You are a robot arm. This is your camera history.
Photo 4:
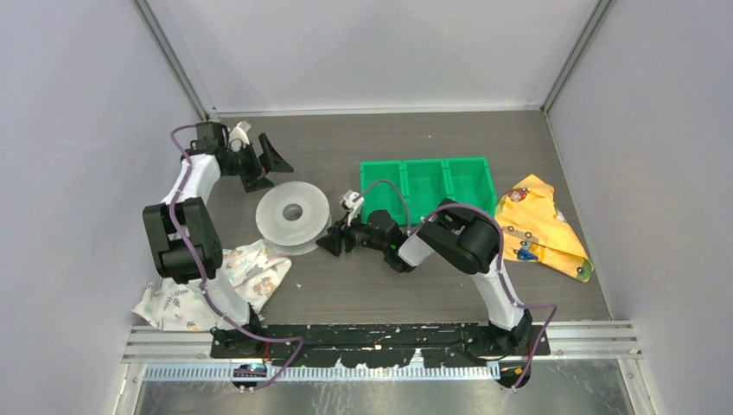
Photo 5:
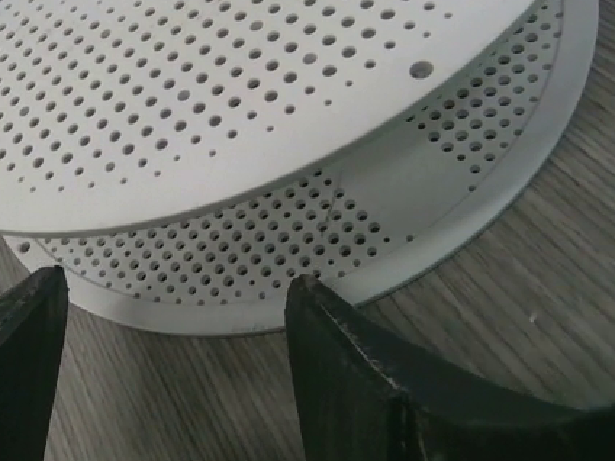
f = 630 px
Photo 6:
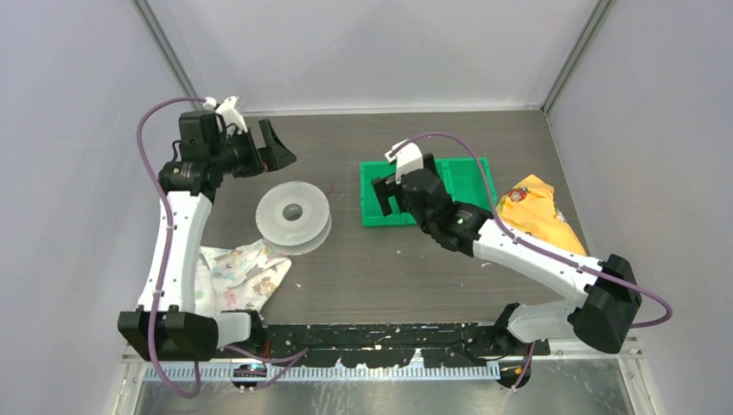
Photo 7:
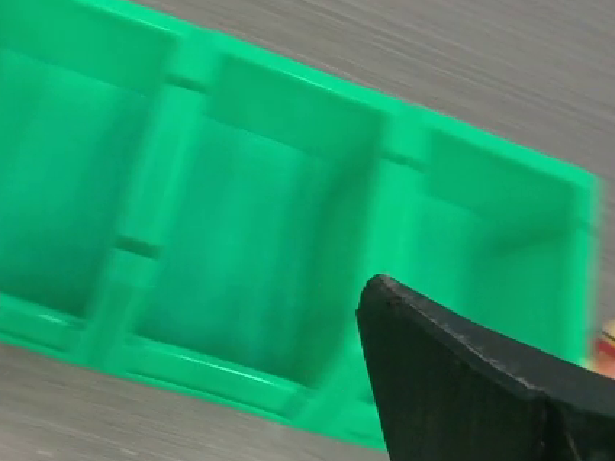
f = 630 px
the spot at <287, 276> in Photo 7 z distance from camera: 387 millimeters
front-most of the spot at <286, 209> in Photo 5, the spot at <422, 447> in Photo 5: The spot at <422, 447> in Photo 5
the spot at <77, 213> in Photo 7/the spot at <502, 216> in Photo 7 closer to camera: The spot at <77, 213> in Photo 7
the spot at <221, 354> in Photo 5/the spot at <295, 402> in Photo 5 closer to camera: The spot at <295, 402> in Photo 5
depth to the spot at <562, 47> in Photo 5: 172 millimeters
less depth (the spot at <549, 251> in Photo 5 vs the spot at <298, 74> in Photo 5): The spot at <298, 74> in Photo 5
